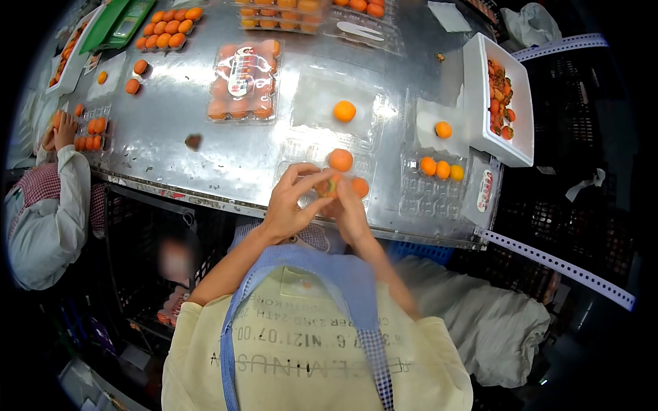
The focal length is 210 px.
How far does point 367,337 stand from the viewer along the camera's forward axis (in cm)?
18.7

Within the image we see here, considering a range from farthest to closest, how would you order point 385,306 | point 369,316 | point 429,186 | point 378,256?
point 429,186
point 378,256
point 385,306
point 369,316

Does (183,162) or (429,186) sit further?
(429,186)

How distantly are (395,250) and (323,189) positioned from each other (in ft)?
3.670

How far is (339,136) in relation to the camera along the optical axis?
0.481 meters

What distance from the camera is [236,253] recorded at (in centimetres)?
31.7

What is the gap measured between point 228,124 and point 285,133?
0.452 feet

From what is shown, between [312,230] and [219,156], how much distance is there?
27.4 centimetres

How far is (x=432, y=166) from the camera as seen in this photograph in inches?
19.41

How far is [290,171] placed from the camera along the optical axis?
0.310 m

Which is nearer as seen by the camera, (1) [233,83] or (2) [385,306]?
(2) [385,306]

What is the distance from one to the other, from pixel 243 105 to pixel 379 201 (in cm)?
39.2

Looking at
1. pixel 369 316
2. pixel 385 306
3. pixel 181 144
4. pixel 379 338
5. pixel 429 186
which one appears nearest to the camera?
pixel 379 338

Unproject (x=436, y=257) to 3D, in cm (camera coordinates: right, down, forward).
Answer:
(80.5, 39.2, 135.4)

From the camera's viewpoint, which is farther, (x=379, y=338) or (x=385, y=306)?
(x=385, y=306)

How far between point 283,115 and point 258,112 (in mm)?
69

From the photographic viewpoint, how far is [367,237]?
13.23 inches

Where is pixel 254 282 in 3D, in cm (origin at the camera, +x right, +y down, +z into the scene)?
(-7.9, 8.7, 21.4)

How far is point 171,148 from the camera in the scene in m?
0.412

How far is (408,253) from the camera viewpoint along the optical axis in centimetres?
133.2

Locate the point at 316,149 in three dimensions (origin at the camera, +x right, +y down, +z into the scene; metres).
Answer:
(-0.023, -0.126, 0.478)

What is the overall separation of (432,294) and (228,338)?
3.151 ft

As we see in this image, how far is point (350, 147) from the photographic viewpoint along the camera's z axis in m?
0.487
